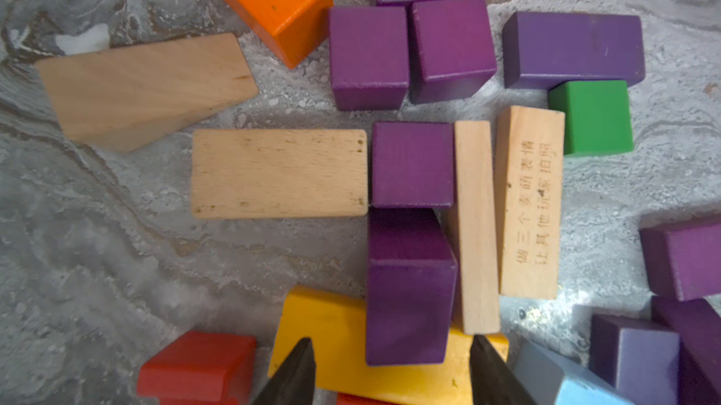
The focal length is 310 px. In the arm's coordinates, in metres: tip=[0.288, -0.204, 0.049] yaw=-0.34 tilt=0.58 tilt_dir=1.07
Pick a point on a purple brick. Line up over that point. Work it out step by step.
Purple brick: at (408, 286)
Going straight down, the gripper lands at: (390, 335)
Gap right in the image ~ 0.006 m
Gap up in the image ~ 0.017 m
Image right, in the arm's axes = (cos(yaw), sin(yaw)) = (cos(-0.34), sin(-0.34)) = (0.943, -0.333)
Image up, in the arm's axes = (-sin(yaw), cos(yaw)) = (0.333, 0.943)
Move = gap right * image right + gap up * image up = 0.006 * (0.943, -0.333) + 0.017 * (0.333, 0.943) = (0.011, 0.014) m
Goal = tip + move = (0.288, -0.204) + (0.011, 0.014) = (0.299, -0.190) m
Distance to move = sqrt(0.011**2 + 0.014**2) = 0.018 m
Lined up to begin with (within 0.02 m)? 0.018 < 0.02, so yes
